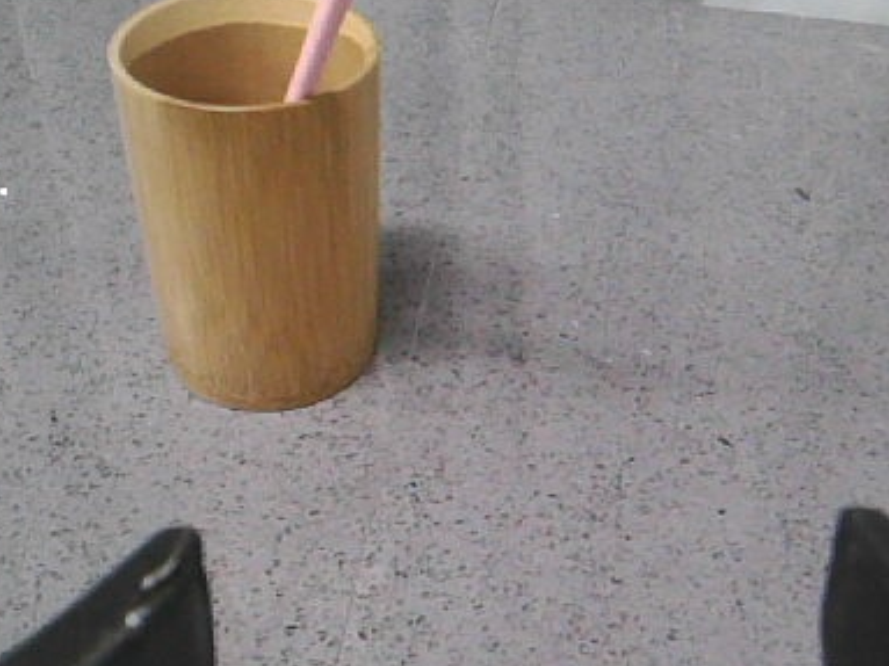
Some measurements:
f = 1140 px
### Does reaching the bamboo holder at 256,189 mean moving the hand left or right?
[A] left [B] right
A

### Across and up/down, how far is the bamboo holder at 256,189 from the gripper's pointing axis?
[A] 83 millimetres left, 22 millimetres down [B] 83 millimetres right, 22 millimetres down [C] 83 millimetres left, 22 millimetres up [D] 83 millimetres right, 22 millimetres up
A

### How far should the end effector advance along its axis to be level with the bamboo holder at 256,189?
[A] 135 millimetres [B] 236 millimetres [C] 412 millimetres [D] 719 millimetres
B

